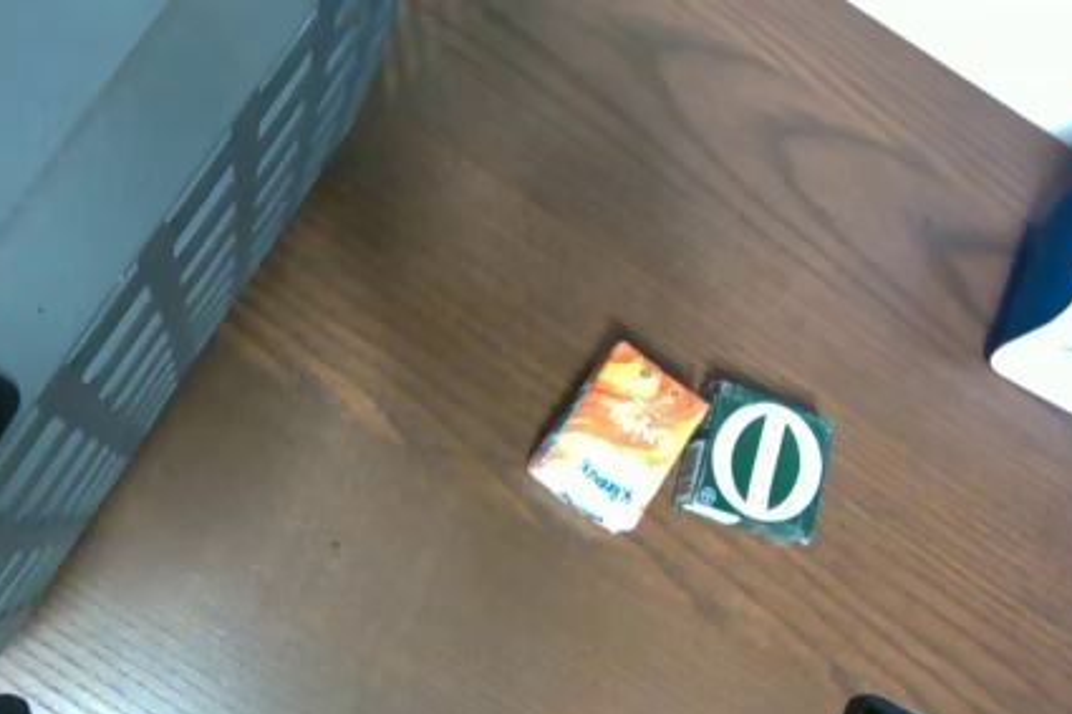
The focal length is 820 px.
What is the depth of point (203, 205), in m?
0.201
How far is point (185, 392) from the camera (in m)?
0.372
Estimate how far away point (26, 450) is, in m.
0.186
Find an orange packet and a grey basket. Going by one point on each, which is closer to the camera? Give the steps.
Orange packet: at (609, 452), depth ~ 36.9 cm
Grey basket: at (200, 92), depth ~ 18.2 cm
Compare the depths: 18.2 < 36.9
Closer: grey basket
